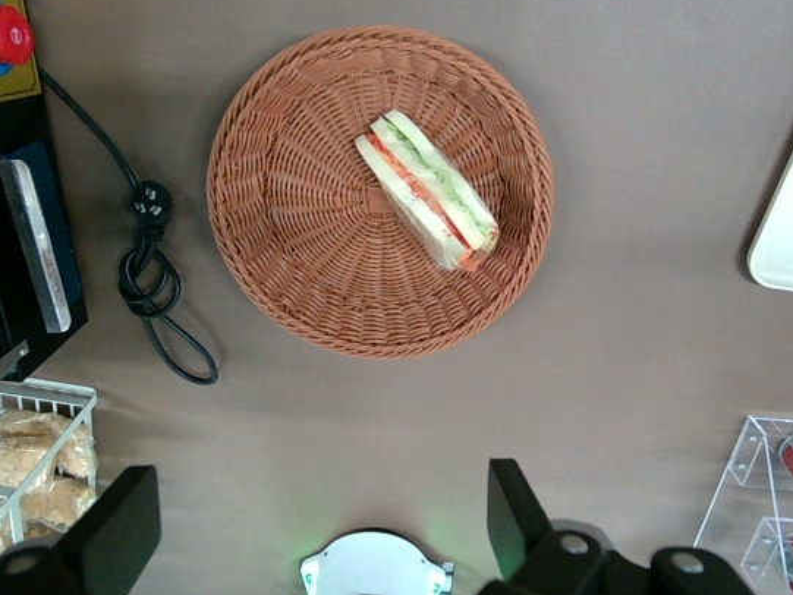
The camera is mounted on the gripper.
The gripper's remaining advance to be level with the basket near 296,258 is 39.2 cm.
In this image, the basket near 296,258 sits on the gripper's left.
